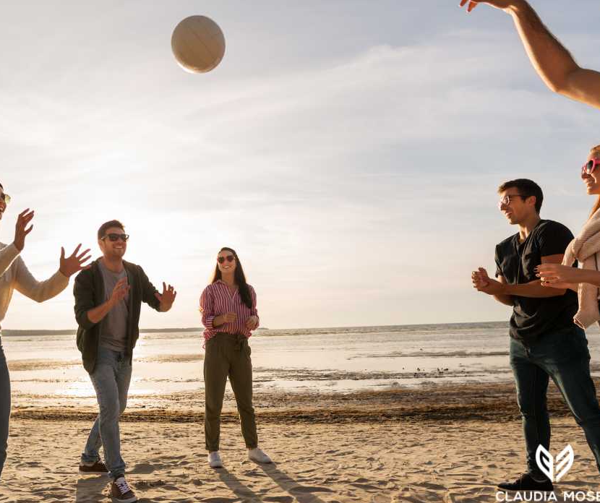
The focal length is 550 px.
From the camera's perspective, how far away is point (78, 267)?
4.25 meters

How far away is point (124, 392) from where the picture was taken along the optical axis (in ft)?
18.4

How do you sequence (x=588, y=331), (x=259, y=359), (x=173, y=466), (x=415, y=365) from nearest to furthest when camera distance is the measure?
(x=173, y=466), (x=415, y=365), (x=259, y=359), (x=588, y=331)

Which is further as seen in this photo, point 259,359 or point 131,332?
point 259,359

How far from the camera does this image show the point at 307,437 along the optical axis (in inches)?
333

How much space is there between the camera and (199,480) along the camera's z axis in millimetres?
5799

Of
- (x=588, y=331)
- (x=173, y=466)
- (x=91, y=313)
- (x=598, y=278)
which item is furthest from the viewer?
(x=588, y=331)

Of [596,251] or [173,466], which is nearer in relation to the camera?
[596,251]

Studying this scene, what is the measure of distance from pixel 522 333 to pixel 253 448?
144 inches

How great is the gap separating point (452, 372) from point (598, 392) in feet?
21.6

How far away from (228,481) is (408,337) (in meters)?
51.8

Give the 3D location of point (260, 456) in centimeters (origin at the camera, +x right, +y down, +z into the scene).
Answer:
(-47, 245, 659)

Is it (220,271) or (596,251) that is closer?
(596,251)

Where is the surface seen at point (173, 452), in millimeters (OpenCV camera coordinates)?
(-1692, 2690, 7385)

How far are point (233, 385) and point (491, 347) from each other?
2922 centimetres

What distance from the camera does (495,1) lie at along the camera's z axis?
2.46 m

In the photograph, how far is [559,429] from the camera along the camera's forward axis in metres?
8.50

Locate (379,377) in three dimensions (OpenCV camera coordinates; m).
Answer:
(2.70, 4.26, 18.57)

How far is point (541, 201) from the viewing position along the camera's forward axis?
4.90 meters

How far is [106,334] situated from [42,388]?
14.5m

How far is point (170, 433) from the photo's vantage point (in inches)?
358

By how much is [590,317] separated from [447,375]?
1574 centimetres

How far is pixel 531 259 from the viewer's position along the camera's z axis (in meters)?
4.57
